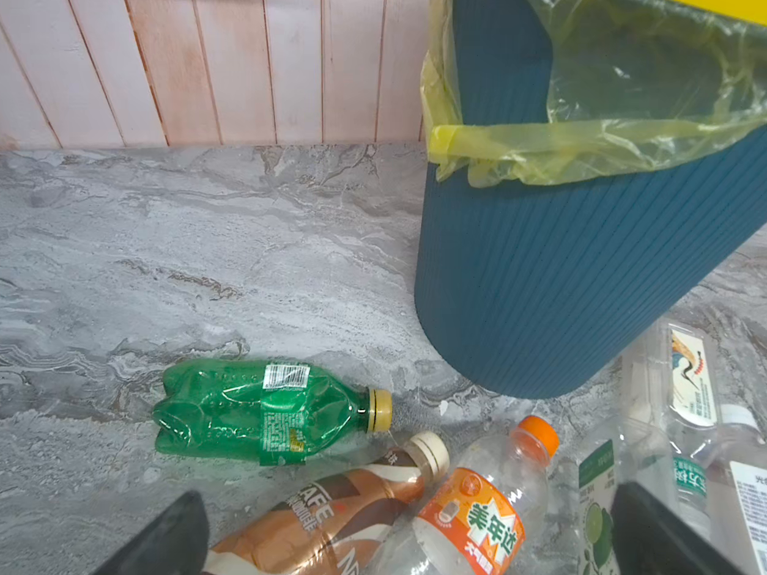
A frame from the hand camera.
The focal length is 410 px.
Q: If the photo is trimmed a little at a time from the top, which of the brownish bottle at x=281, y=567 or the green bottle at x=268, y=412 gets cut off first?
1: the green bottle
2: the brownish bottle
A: 1: the green bottle
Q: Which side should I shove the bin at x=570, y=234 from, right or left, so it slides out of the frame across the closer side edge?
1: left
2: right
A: 1: left
